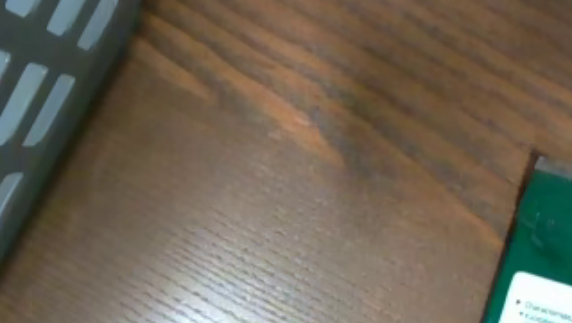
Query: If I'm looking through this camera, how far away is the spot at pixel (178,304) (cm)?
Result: around 23.7 centimetres
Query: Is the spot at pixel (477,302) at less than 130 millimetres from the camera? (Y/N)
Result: N
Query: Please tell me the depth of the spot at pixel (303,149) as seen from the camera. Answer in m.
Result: around 0.235 metres
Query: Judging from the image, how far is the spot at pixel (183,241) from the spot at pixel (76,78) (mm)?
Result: around 77 millimetres
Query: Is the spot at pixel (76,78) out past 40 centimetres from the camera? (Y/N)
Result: N
